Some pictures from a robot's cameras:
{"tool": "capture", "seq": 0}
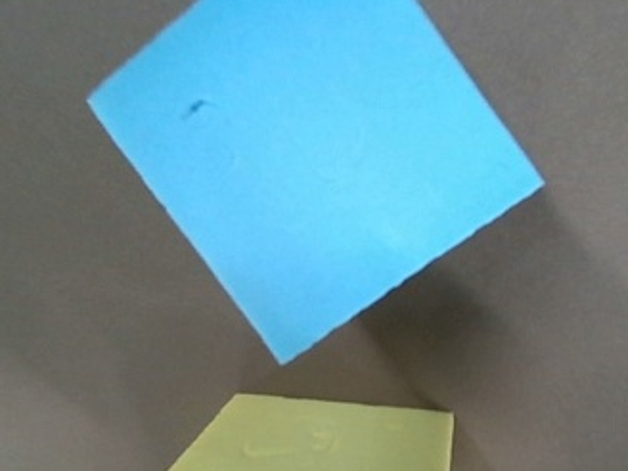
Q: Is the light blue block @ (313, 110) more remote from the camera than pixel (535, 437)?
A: Nope.
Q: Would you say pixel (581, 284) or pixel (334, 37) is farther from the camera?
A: Pixel (581, 284).
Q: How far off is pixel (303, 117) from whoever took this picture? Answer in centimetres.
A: Roughly 13.3 cm.
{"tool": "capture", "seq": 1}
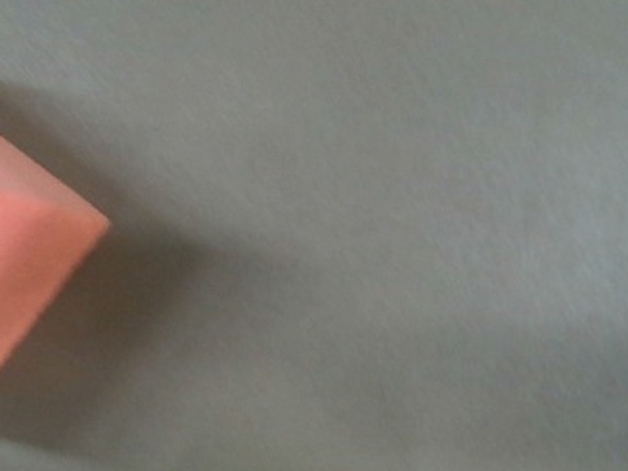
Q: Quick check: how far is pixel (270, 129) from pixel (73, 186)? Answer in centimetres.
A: Roughly 4.6 cm.
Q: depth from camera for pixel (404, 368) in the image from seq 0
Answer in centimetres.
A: Roughly 19.8 cm.
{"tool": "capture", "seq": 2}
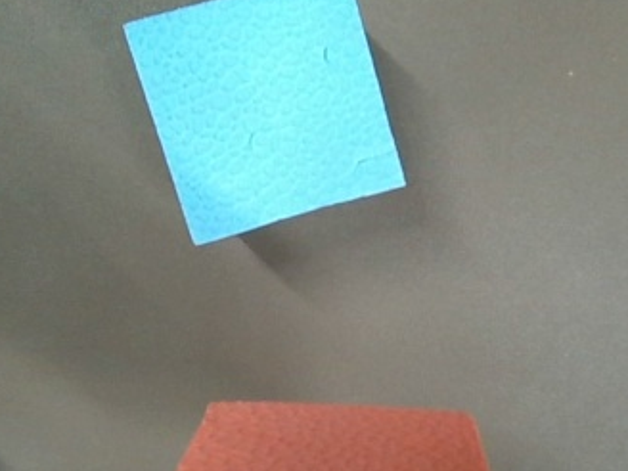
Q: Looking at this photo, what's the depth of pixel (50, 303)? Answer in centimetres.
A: Roughly 27.0 cm.
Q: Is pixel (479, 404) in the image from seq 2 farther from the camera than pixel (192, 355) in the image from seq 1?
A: Yep.
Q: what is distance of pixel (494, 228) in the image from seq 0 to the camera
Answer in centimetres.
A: Roughly 18.6 cm.
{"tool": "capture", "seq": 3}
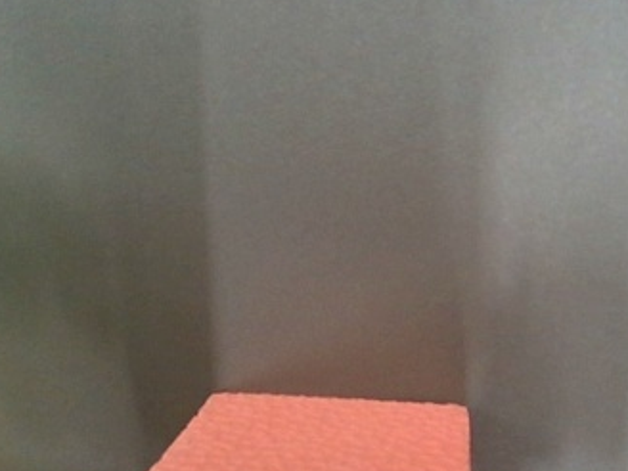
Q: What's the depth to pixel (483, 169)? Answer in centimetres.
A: Roughly 15.3 cm.
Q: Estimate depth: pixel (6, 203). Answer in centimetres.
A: Roughly 17.5 cm.
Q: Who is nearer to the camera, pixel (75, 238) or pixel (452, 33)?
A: Pixel (452, 33).
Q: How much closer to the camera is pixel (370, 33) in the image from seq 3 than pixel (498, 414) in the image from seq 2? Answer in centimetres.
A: 11.4 cm.
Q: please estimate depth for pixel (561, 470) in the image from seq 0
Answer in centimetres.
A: Roughly 19.2 cm.
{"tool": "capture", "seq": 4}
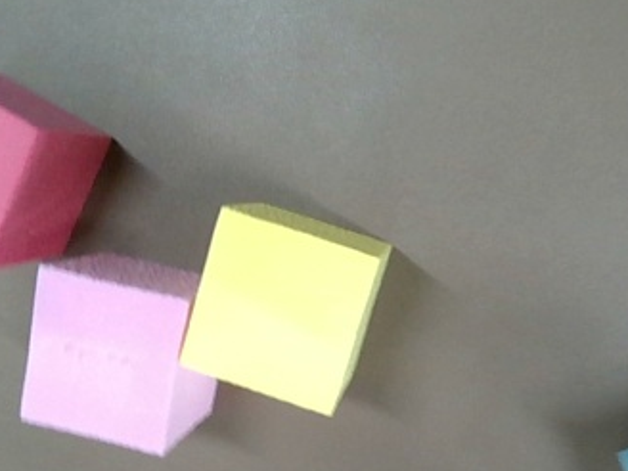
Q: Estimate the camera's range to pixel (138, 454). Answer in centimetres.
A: Roughly 35.3 cm.
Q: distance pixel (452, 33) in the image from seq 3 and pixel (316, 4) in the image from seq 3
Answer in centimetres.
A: Roughly 2.8 cm.
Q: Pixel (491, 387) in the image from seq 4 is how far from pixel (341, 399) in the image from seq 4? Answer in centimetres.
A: Roughly 6.8 cm.
